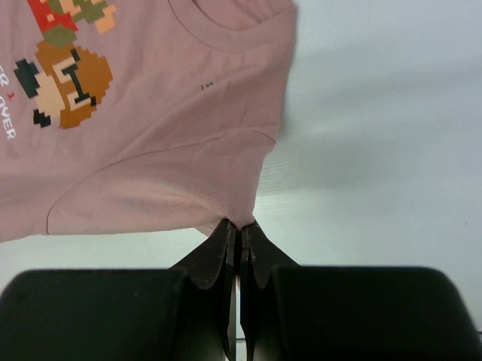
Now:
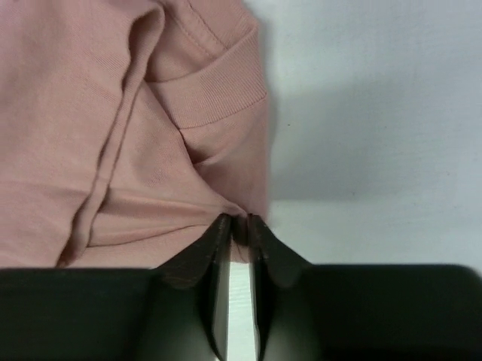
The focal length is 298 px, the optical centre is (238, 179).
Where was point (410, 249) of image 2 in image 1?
[382, 124]
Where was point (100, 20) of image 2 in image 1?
out of view
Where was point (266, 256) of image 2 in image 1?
on the gripper
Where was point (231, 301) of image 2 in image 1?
[274, 168]
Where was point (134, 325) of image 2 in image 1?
on the gripper
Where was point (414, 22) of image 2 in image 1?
out of view
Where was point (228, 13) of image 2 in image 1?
out of view
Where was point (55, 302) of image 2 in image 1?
on the gripper
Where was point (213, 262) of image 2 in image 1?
on the gripper
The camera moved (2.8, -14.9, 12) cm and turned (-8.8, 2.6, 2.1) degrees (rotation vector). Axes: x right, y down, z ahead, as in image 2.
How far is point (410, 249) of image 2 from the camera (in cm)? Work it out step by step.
In image 1: (382, 124)
Lens distortion: small
With the camera's turn undone = (382, 124) rotated by (8.8, -2.6, -2.1) degrees = (368, 71)
Parallax in y = 71 - 249 = -178 px
Pixels from centre = 71 - 179 = -108 px
Depth = (focal length * move down - pixels from centre * move ahead) / parallax = (298 * (-14.9) - (-108) * 12) / (-178) = (-4440.2 - (-1296)) / (-178) = -3144.2 / (-178) = 17.7 cm
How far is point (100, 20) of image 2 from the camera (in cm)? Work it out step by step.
In image 1: out of view, so can't triangulate
Depth ≈ 12.4 cm
